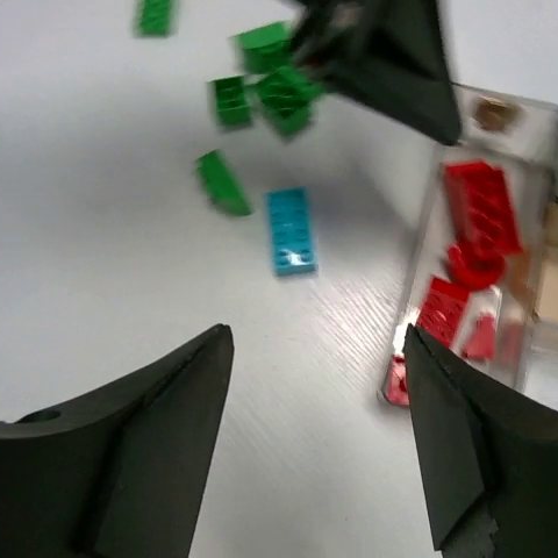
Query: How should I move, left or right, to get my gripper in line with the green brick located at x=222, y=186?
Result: left
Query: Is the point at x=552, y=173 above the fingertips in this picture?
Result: yes
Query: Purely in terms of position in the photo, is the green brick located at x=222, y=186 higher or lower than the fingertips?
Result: higher
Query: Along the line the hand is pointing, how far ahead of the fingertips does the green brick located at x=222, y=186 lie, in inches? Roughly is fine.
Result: 8 in
